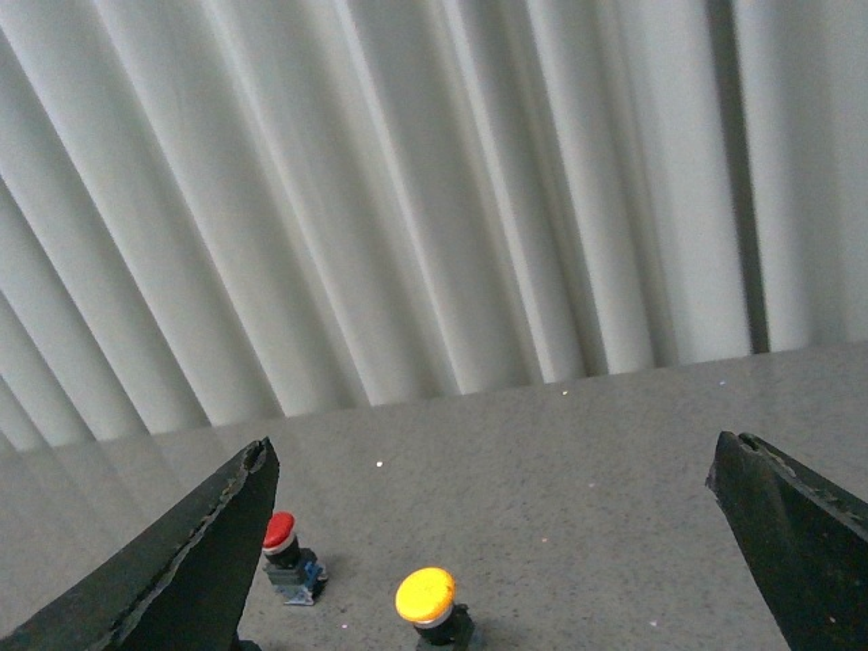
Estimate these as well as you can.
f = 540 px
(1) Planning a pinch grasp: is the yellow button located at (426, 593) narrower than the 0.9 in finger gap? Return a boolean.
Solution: False
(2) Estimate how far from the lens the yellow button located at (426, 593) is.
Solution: Around 33.2 cm.
